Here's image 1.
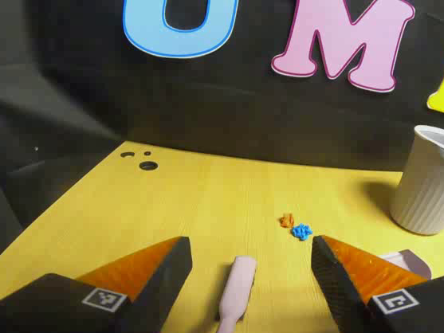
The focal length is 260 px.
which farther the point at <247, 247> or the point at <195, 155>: point at <195, 155>
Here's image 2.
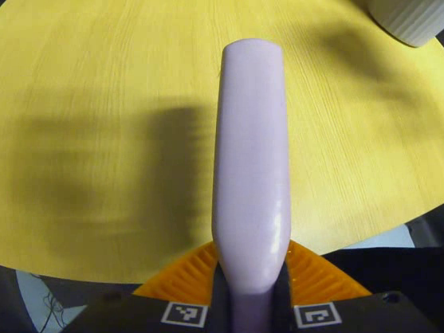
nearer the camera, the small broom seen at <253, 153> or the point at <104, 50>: small broom seen at <253, 153>
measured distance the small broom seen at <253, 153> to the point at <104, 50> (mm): 244
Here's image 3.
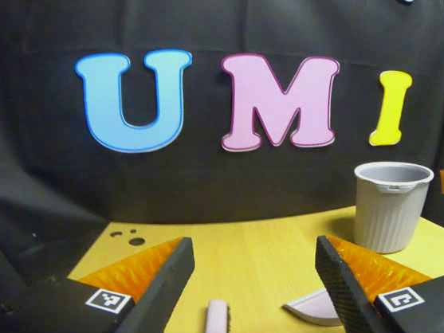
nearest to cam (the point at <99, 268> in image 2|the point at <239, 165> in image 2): point at <239, 165> in image 2
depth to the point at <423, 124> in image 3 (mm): 790
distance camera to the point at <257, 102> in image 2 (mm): 117
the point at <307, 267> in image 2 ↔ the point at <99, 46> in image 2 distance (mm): 312
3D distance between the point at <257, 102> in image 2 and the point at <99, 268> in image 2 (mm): 196
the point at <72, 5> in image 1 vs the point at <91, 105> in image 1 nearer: point at <72, 5> in image 1
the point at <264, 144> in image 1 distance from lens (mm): 692
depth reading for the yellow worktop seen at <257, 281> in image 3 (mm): 543
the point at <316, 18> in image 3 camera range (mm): 619
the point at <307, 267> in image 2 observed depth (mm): 110
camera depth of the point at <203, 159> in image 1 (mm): 739
